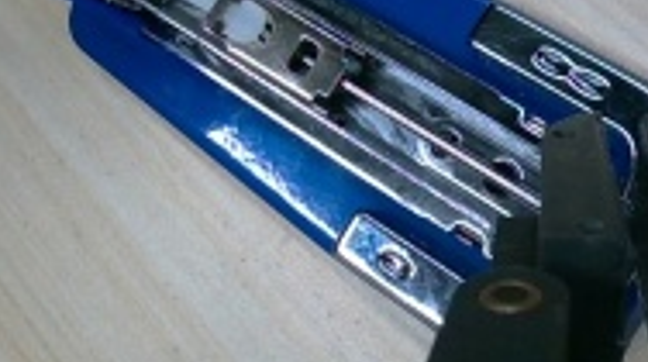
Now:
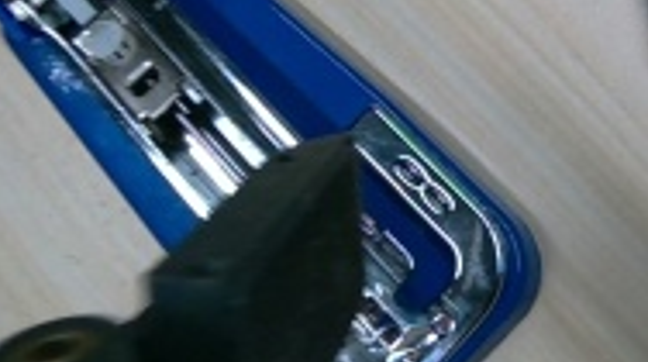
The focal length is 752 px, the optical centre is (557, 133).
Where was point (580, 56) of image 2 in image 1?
out of view
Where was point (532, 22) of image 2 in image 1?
out of view
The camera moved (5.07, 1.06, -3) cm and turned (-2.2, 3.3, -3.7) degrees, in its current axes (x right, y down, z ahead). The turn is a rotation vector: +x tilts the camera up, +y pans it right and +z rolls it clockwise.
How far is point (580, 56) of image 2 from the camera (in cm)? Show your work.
Match in image 1: out of view, so can't triangulate
Estimated depth ≈ 16.7 cm
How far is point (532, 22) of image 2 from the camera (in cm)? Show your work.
Match in image 1: out of view, so can't triangulate
Estimated depth ≈ 17.0 cm
